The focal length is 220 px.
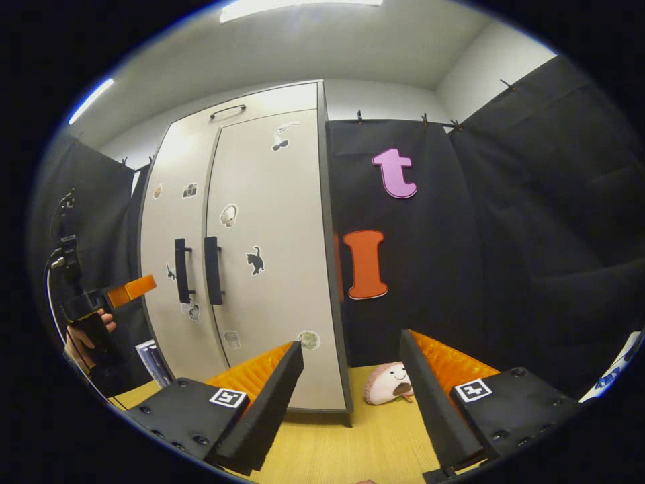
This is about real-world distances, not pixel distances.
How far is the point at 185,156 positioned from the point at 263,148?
0.258 meters

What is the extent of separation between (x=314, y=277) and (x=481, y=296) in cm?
86.8

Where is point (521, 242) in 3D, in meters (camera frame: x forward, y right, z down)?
(0.594, 0.803, -0.005)

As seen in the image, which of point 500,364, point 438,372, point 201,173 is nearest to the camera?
point 438,372

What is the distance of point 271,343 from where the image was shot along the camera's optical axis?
368mm

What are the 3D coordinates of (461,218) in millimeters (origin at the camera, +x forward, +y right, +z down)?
(826, 633, -126)

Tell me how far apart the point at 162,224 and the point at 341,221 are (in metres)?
0.658

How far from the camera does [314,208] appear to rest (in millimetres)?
393

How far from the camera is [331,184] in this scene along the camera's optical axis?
1.385 feet

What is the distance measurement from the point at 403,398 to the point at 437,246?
710mm

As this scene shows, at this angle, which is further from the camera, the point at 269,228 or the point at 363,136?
the point at 363,136

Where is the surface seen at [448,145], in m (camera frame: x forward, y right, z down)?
(0.881, 0.647, -0.588)

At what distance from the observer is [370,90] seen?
4.839ft

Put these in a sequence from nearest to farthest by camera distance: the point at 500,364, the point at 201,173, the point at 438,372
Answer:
the point at 438,372 → the point at 201,173 → the point at 500,364

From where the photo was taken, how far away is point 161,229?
0.440 meters

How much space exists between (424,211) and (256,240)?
2.462 ft

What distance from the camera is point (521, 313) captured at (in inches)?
21.78

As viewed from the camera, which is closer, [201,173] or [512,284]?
[201,173]

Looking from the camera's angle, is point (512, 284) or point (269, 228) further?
point (512, 284)

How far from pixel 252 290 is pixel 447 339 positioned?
0.895m

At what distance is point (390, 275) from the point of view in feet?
2.748

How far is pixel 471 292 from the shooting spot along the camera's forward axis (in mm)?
777

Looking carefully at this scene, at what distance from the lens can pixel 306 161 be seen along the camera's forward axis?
40.9 cm
